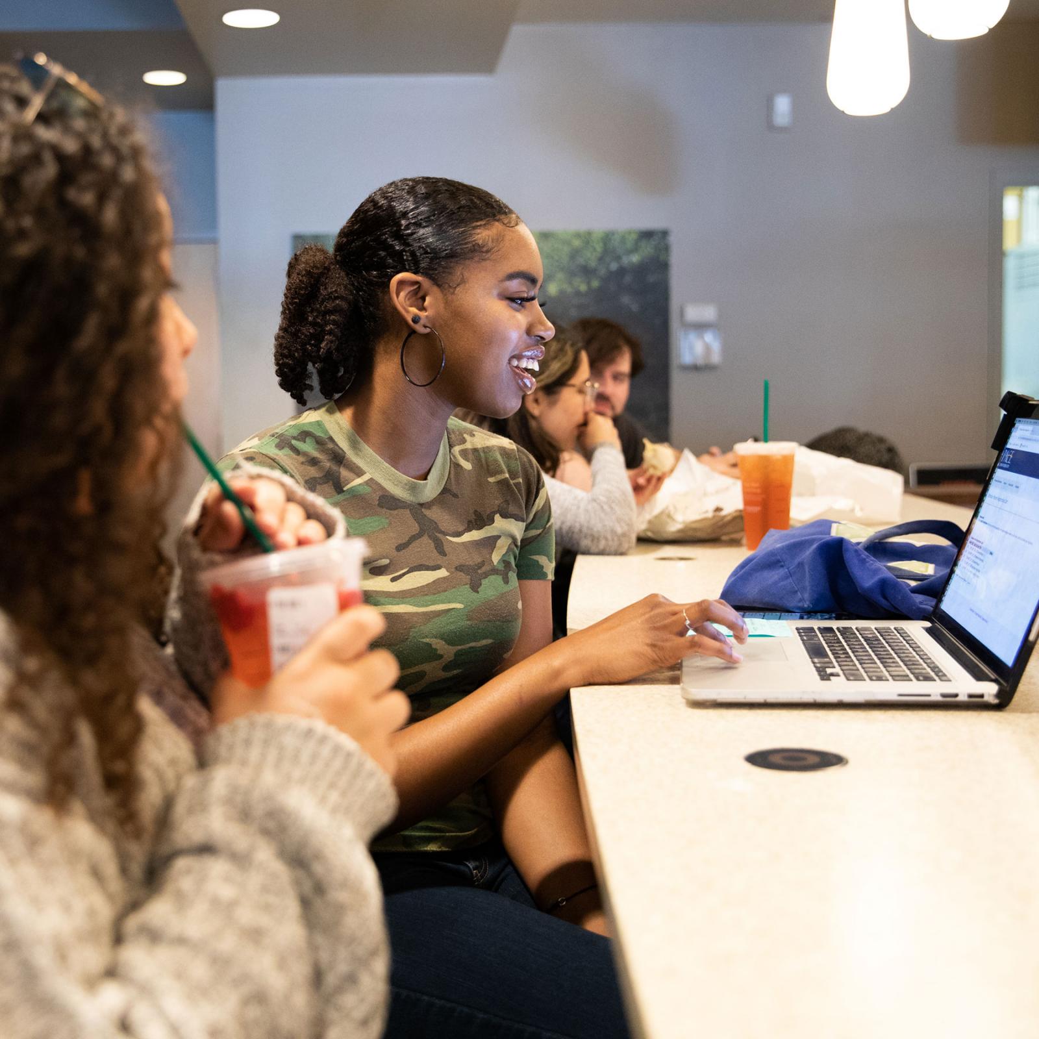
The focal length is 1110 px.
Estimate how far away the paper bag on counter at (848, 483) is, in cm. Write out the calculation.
Endpoints: (792, 486), (903, 486)
Physical size ≈ 25.2 cm
Size in pixels = 903 - 792 = 111 px
Depth = focal length * physical size / size in pixels = 1110 * 25.2 / 111 = 252.0 cm
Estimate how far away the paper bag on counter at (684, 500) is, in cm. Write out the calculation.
Endpoints: (638, 509), (742, 509)
Physical size ≈ 22.5 cm
Size in pixels = 742 - 638 = 104 px
Depth = focal length * physical size / size in pixels = 1110 * 22.5 / 104 = 240.1 cm
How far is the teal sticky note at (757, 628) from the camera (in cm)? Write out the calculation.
Endpoints: (713, 626), (791, 627)
Physical size ≈ 9.4 cm
Size in pixels = sqrt((791 - 713)^2 + (627 - 626)^2) = 78 px
Depth = focal length * physical size / size in pixels = 1110 * 9.4 / 78 = 133.8 cm
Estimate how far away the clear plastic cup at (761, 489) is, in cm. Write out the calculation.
Endpoints: (757, 442), (754, 550)
Physical size ≈ 20.0 cm
Size in pixels = sqrt((757 - 754)^2 + (550 - 442)^2) = 108 px
Depth = focal length * physical size / size in pixels = 1110 * 20.0 / 108 = 205.6 cm
